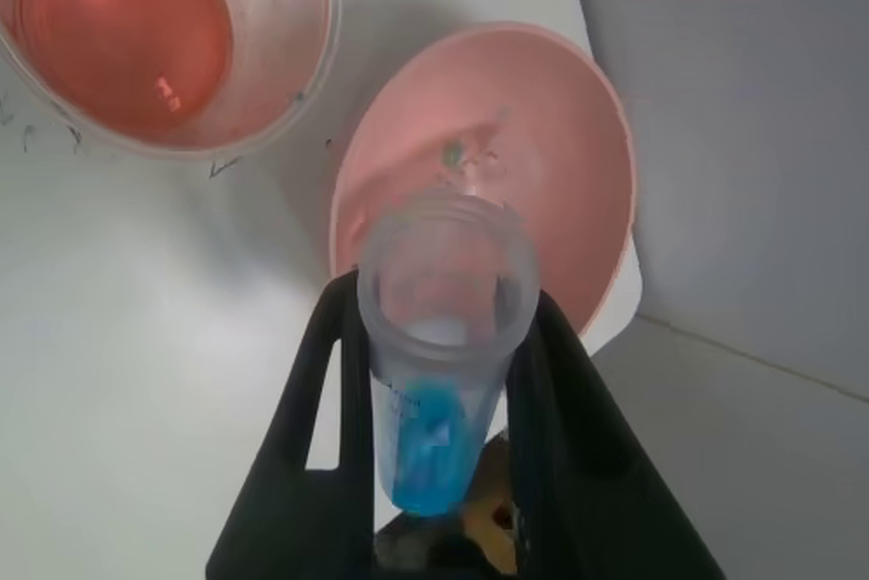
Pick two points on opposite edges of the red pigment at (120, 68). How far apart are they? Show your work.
Real size ≈ 6.7 cm
Edge pixels: (35, 68), (227, 68)
Apparent size = 227 - 35 = 192 px
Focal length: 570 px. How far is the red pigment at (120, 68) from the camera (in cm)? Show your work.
Depth = focal length × real size / apparent size = 570 × 6.7 / 192 = 19.9 cm
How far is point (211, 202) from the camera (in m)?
0.244
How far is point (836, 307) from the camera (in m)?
0.283
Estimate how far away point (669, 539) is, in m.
0.071
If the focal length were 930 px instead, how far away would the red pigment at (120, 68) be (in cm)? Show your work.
Depth = focal length × real size / apparent size = 930 × 6.7 / 192 = 32.5 cm
